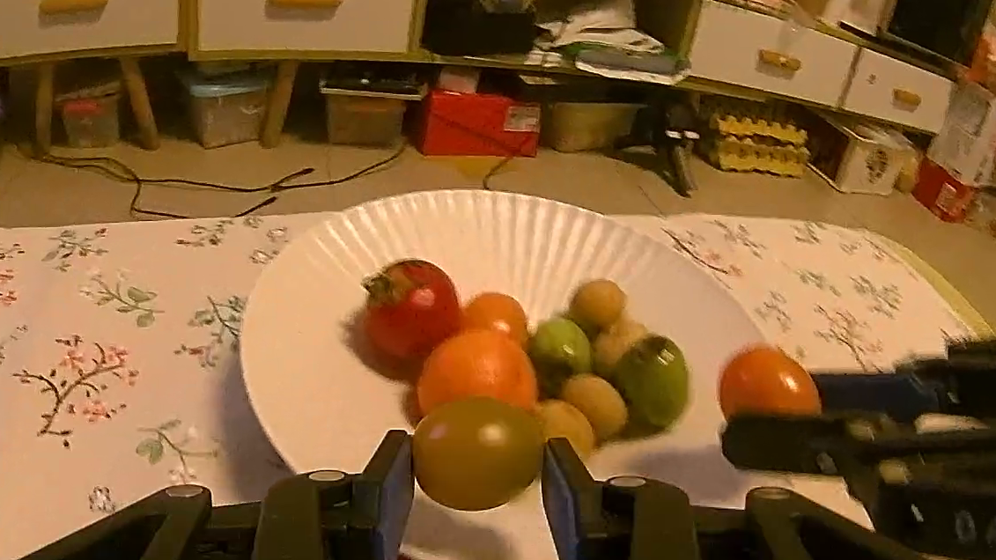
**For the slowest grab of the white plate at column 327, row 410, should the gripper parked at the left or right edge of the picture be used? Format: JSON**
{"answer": "right"}

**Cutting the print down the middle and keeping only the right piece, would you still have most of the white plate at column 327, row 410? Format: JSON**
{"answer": "no"}

